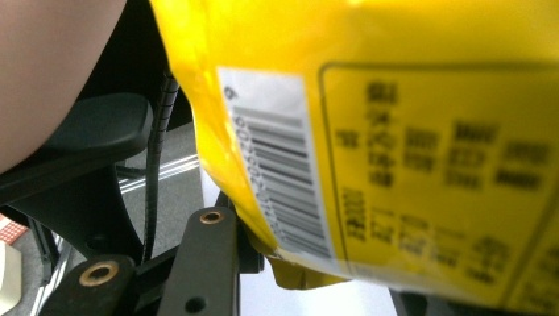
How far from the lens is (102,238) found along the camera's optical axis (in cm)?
32.0

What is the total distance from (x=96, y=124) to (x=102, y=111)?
20mm

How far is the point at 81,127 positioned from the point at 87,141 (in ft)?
0.07

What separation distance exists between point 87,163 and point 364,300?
0.23 m

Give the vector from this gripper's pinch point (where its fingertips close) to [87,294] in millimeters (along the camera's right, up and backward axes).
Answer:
(-48, -19, 55)

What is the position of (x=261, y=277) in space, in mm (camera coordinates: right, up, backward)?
(-11, -79, -191)

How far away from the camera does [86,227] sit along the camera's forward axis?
30.5 centimetres

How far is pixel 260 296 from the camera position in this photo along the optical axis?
0.596ft

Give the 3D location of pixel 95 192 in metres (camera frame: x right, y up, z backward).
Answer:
(-0.183, -0.034, -0.284)

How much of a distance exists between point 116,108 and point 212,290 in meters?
0.26

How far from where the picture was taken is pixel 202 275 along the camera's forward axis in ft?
0.20

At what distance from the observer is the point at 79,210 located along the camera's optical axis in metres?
0.29

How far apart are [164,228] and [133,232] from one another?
2.517 ft

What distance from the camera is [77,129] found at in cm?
24.0

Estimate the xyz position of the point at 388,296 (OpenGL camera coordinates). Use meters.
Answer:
(0.064, -0.081, -0.166)

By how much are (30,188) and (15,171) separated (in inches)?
0.79

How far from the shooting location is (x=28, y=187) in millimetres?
227

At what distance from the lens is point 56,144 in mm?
227

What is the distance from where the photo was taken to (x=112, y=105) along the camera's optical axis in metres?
0.27
